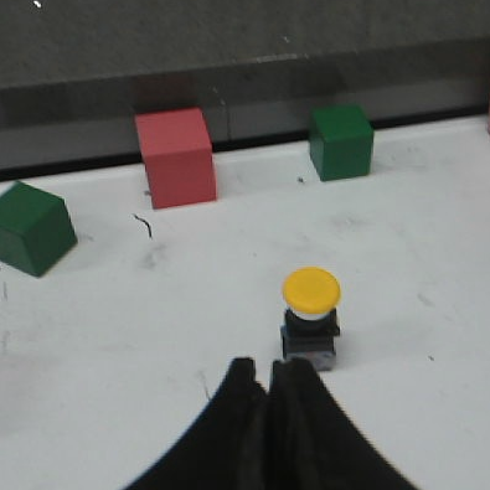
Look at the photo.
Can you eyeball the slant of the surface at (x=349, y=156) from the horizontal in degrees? 90 degrees
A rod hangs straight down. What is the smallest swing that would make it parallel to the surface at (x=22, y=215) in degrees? 89 degrees
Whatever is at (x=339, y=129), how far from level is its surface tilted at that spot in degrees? 4 degrees
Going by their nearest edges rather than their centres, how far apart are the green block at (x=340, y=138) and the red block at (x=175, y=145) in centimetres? 9.5 cm
